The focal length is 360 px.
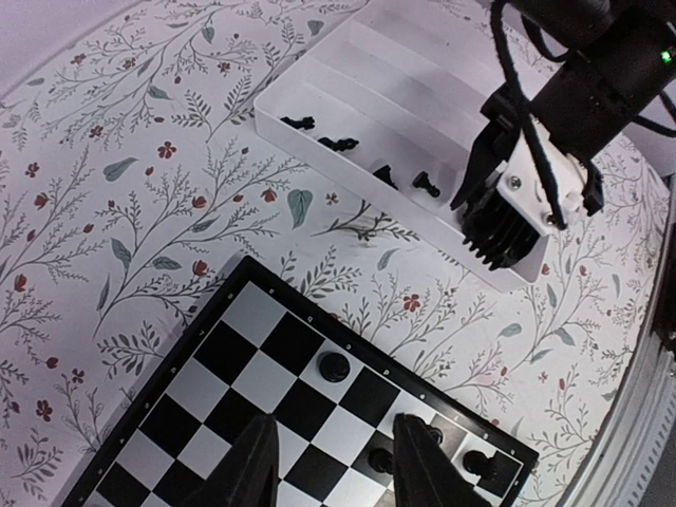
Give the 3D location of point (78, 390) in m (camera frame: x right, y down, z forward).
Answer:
(-0.189, 0.104, 0.205)

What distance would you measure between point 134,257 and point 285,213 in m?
0.122

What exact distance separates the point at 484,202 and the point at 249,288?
0.512 ft

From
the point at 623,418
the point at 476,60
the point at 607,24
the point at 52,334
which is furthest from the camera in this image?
the point at 476,60

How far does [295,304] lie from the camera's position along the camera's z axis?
0.237 m

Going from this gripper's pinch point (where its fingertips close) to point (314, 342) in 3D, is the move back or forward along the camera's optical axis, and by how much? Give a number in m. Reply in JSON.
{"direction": "forward", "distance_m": 0.138}

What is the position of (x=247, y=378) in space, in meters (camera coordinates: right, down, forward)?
(-0.056, 0.084, 0.217)

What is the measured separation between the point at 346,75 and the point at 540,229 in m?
0.253

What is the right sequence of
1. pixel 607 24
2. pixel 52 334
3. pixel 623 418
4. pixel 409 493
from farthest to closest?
pixel 623 418 > pixel 52 334 > pixel 607 24 > pixel 409 493

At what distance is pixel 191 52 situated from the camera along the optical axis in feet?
1.030

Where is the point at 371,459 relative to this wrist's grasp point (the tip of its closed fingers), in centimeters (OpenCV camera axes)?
(2.4, 8.9, 11.7)

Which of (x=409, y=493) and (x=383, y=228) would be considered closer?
(x=409, y=493)

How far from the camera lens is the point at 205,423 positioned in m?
0.203

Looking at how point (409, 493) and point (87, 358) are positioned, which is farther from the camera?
point (87, 358)

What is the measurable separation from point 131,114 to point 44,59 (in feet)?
0.608

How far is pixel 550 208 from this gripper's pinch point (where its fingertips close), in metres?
0.143

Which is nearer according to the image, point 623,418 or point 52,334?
point 52,334

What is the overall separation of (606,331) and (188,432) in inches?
15.20

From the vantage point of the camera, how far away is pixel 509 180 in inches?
6.22

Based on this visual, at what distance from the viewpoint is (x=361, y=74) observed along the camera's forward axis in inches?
13.10

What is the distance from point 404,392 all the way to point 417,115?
0.247 meters

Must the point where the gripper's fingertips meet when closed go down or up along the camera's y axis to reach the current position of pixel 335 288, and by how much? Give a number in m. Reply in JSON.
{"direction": "up", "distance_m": 0.022}

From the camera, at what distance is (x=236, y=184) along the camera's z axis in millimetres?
275

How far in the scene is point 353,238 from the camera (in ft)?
0.907

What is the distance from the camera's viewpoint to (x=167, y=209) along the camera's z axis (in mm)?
260

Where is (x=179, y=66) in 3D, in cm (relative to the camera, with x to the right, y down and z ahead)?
(-15.6, -18.2, 30.6)

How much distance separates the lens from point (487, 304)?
0.277m
